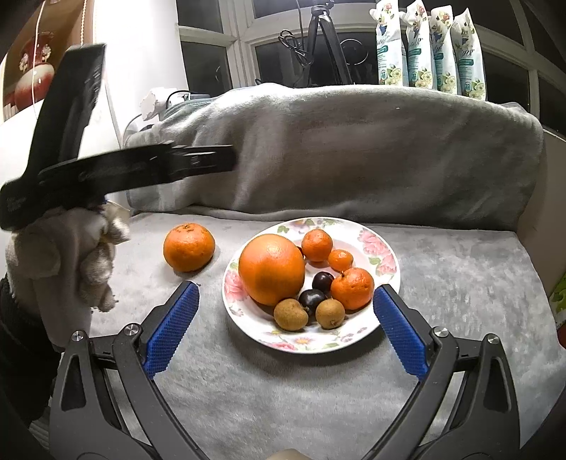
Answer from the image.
Operator: Of the spot at pixel (157, 251) and the spot at pixel (467, 247), which sits deeper in the scene?
Robot: The spot at pixel (157, 251), it's more distant.
Operator: Estimate the camera's range to the spot at pixel (359, 298).
Robot: I'd say 17.2 centimeters.
Operator: how far away is the spot at pixel (134, 139) from the camera in this shot
Robot: Around 38.9 centimeters.
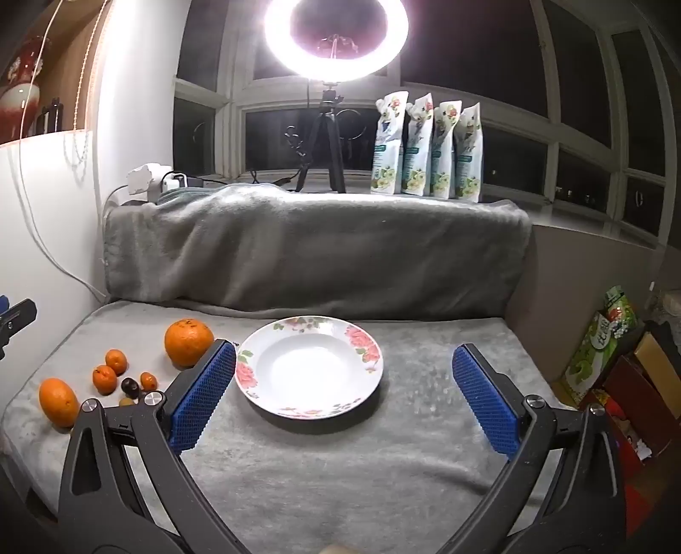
Operator: Of the spot at pixel (304, 219) and the spot at pixel (330, 159), which sits deeper in the scene?
Robot: The spot at pixel (330, 159), it's more distant.
Operator: Estimate the camera's range to the spot at pixel (132, 304).
Robot: I'd say 41.5 centimeters.
Operator: how far away is the spot at pixel (236, 208) from the camera in this shot
Robot: Around 37.4 centimeters.
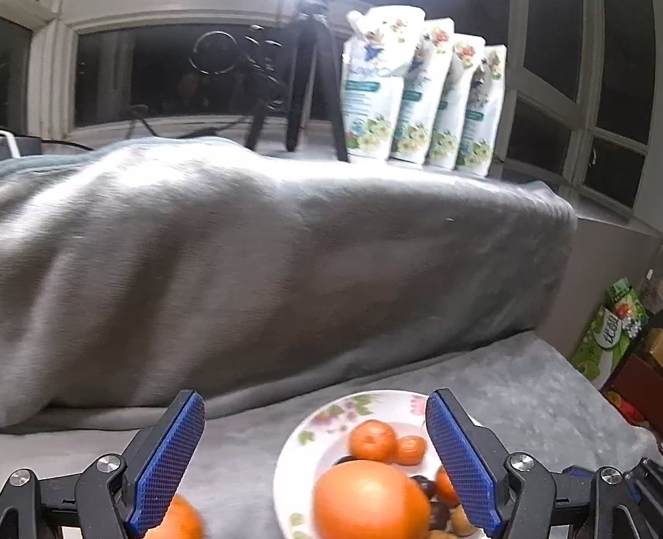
Operator: Of the spot at pixel (140, 160) and the spot at pixel (369, 291), which sits deeper in the scene?
Robot: The spot at pixel (369, 291), it's more distant.
Operator: Estimate the camera's range to the spot at pixel (472, 390).
Robot: I'd say 32.5 centimeters.
Operator: how far away is the spot at pixel (542, 292) from the camera in this shot
Robot: Around 41.4 centimeters.
